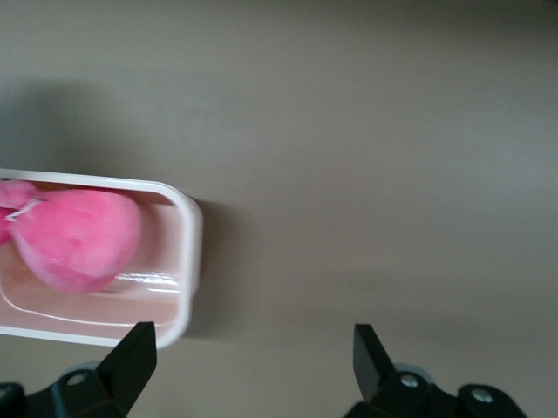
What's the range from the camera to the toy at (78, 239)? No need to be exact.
47 cm
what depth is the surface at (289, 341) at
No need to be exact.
61 cm
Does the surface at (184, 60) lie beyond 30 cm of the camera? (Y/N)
Y
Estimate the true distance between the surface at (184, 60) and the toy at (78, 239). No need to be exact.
34 cm
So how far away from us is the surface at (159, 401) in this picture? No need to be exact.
63 cm
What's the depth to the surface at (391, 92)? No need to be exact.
57 cm
